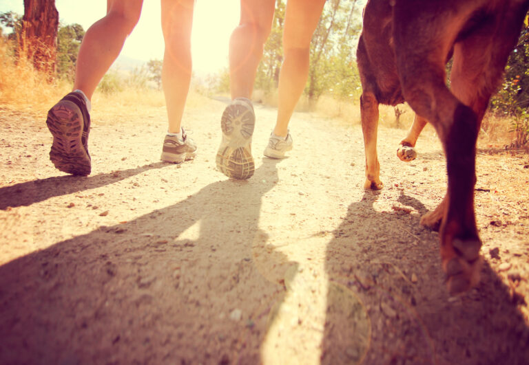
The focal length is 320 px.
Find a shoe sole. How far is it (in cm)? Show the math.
Pixel: (236, 142)
Edges: (235, 178), (237, 104)
Size in the image = √((237 − 235)² + (178 − 104)²) = 74 px
Actual size ≈ 24.0 cm
Distance from the camera = focal length × actual size / size in the image = 320 × 24.0 / 74 = 103.8 cm
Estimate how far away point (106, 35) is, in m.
1.05
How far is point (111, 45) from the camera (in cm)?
106.0
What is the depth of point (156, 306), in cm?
56.1
